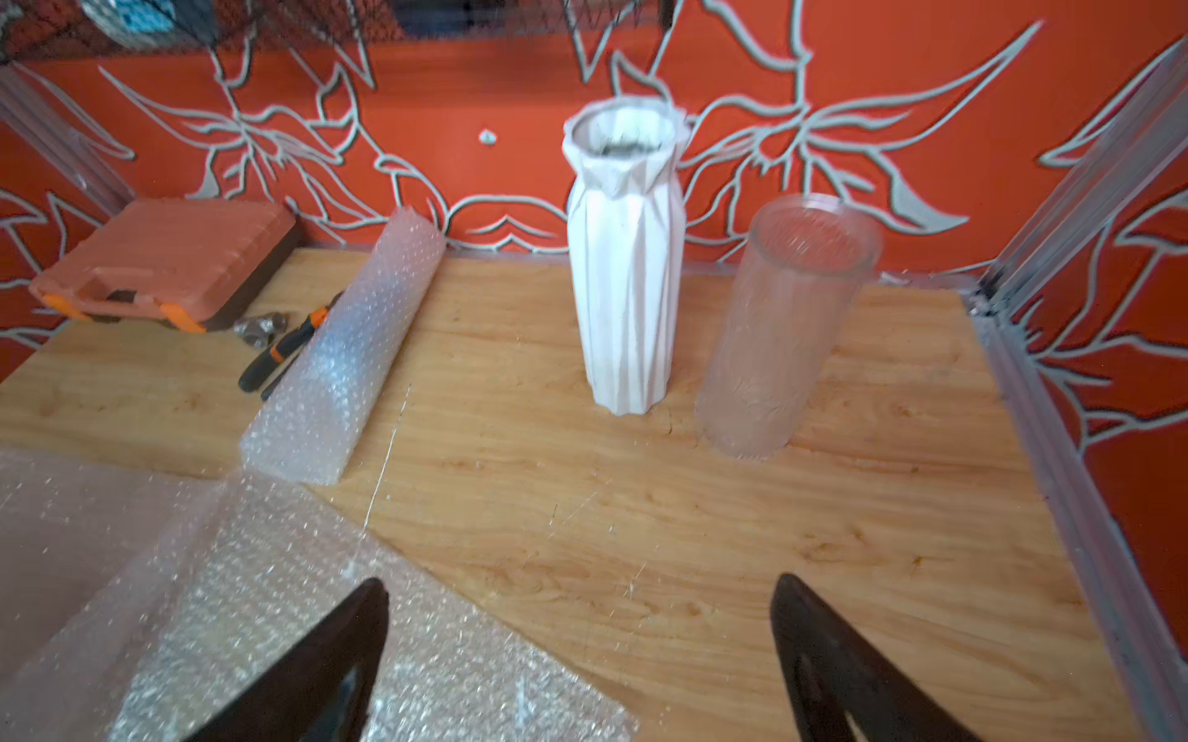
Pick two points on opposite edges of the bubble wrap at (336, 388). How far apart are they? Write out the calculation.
Real size ≈ 30.6 cm
Edge pixels: (278, 476), (441, 234)
Size in the image = √((441 - 278)² + (476 - 234)²) = 292 px
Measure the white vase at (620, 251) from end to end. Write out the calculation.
Real size ≈ 24.0 cm
Edge pixels: (613, 411), (628, 96)
Size in the image = √((628 - 613)² + (411 - 96)²) = 315 px
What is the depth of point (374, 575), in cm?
34.4
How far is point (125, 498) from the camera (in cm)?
40.7
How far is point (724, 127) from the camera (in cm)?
41.5
